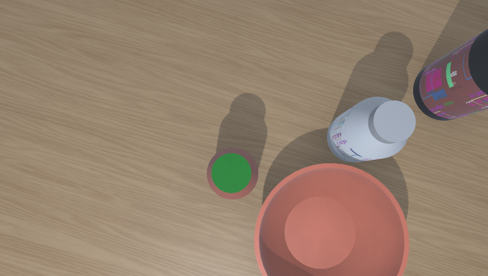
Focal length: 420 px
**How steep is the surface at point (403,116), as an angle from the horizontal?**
~0°

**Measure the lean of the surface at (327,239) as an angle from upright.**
~90°

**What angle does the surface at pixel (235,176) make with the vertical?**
~90°

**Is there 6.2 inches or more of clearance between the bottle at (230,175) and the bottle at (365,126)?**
no

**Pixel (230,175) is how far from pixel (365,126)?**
~4.3 inches

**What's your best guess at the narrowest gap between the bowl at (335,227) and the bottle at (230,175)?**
~0.5 inches

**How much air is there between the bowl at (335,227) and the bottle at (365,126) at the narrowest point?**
~0.4 inches

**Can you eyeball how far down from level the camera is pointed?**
~85°

